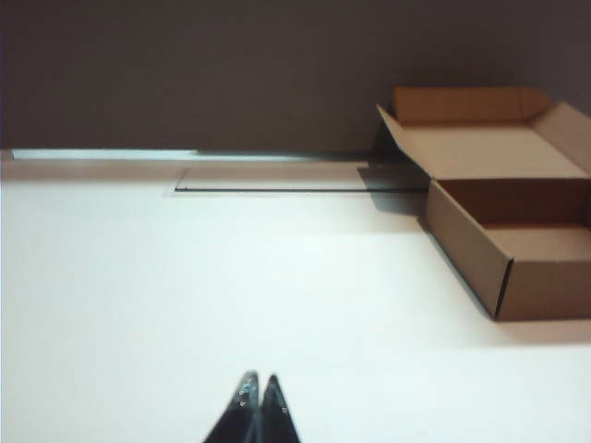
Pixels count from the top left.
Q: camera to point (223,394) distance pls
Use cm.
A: Depth: 29.4 centimetres.
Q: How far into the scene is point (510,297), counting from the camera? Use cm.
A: Estimated at 35.2 centimetres.
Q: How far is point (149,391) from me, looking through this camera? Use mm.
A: Roughly 295 millimetres.
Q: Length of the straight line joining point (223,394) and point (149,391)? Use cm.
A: Looks like 5.2 centimetres.
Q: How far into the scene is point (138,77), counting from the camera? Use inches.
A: Approximately 26.0 inches.
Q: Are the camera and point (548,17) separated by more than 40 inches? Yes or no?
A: No.
